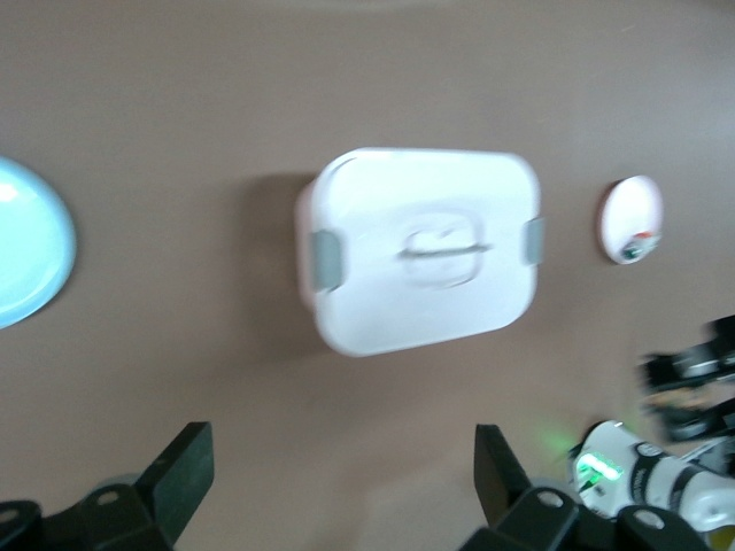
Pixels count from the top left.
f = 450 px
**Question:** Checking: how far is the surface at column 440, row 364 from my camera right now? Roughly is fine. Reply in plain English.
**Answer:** The camera sees the surface at column 440, row 364 at a depth of 78 centimetres.

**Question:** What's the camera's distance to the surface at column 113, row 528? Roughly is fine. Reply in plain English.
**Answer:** From the lens, the surface at column 113, row 528 is about 9 centimetres away.

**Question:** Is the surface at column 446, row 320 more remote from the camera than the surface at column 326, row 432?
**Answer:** no

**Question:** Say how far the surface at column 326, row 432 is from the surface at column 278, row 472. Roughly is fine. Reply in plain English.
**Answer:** As the crow flies, the surface at column 326, row 432 to the surface at column 278, row 472 is 9 centimetres.

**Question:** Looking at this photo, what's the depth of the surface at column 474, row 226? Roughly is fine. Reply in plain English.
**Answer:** The surface at column 474, row 226 is at a depth of 57 centimetres.

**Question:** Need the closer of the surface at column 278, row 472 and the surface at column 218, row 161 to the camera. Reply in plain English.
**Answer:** Measured from the camera, the closer of the surface at column 278, row 472 and the surface at column 218, row 161 is the surface at column 218, row 161.

